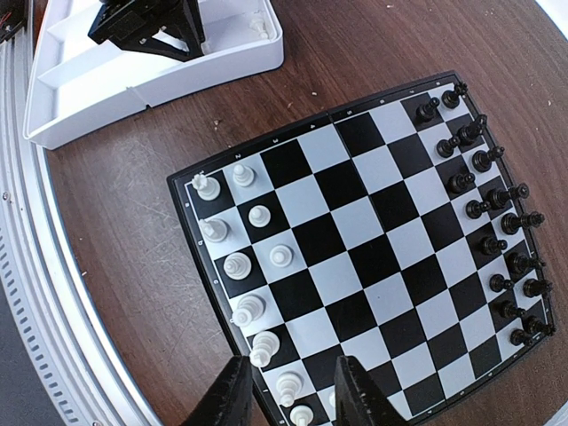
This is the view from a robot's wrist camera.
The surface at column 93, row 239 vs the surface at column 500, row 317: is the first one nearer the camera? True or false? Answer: false
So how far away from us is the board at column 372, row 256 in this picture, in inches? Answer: Roughly 8.5 inches.
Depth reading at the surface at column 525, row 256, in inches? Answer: The depth is 7.9 inches.
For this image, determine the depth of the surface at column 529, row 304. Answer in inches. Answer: 8.1 inches from the camera.
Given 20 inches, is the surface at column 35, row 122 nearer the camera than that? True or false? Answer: true
